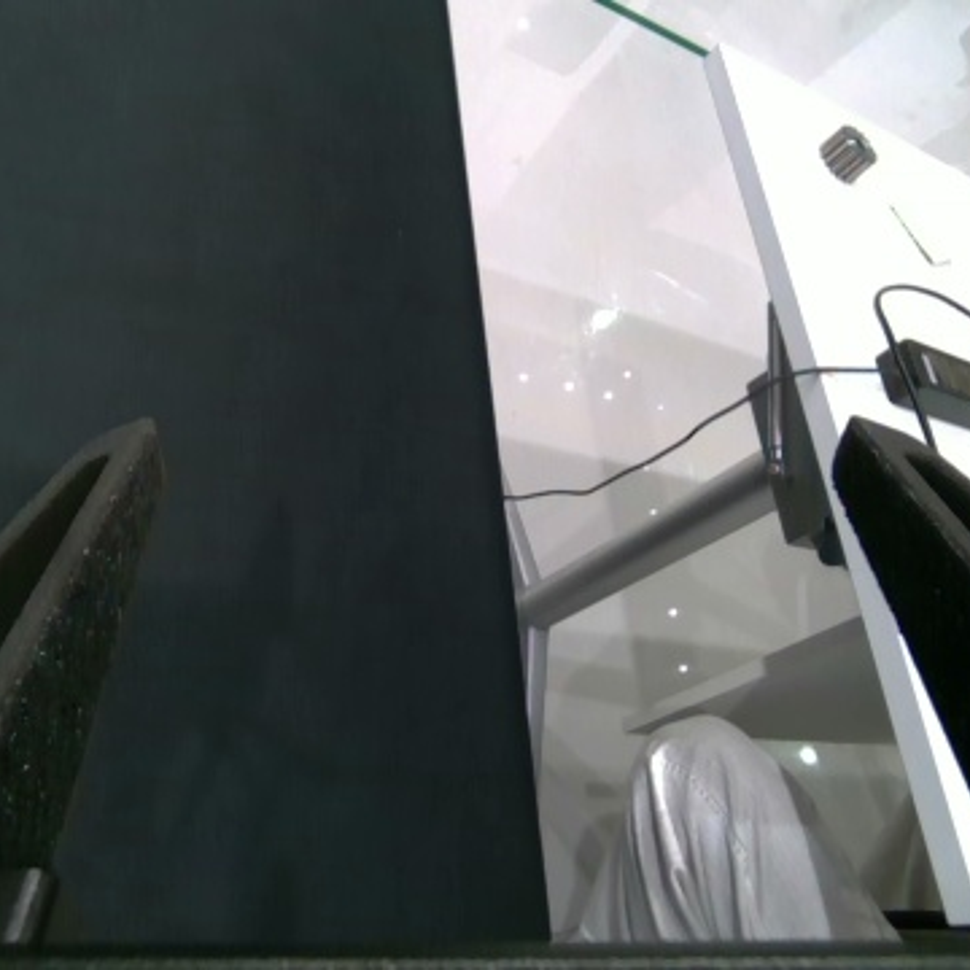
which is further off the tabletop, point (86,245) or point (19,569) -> point (19,569)
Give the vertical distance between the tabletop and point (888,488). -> 301 millimeters
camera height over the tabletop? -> 360 millimeters
